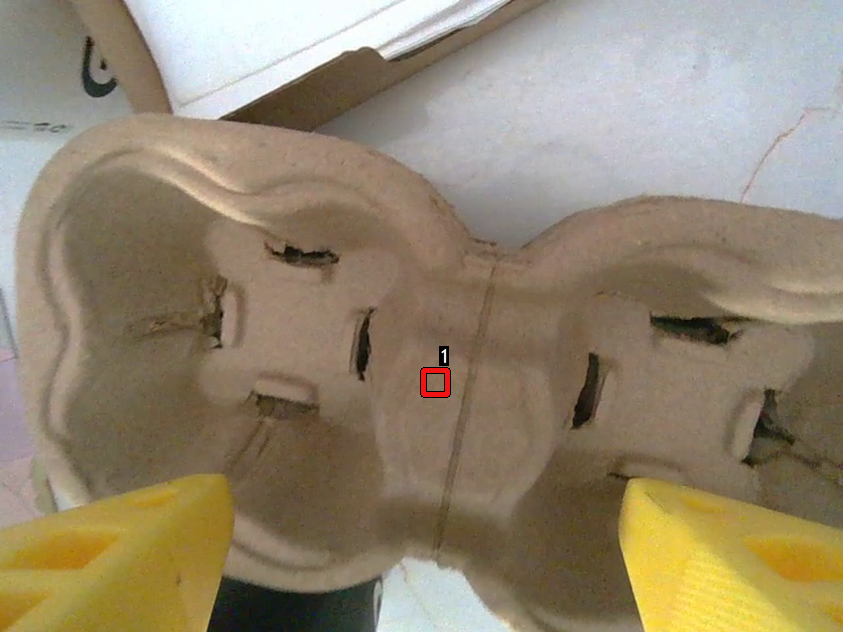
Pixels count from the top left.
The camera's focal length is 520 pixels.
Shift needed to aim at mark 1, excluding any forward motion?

right 0.2cm, up 1.2cm

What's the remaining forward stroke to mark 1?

roughly 2.1cm

